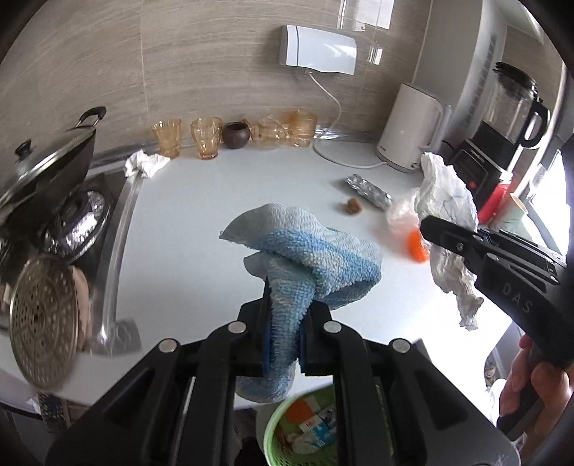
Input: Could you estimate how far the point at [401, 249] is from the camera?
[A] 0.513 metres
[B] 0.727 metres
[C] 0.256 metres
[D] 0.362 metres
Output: D
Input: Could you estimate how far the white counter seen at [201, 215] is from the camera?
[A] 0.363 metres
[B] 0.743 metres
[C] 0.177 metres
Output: A
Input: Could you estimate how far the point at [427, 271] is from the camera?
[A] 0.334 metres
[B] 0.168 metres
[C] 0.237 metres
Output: A
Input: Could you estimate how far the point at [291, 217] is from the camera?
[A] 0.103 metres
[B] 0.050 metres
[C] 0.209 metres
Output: A
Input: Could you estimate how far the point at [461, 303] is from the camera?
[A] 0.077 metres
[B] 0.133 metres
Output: B
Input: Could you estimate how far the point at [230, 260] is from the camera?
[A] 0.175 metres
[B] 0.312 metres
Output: B
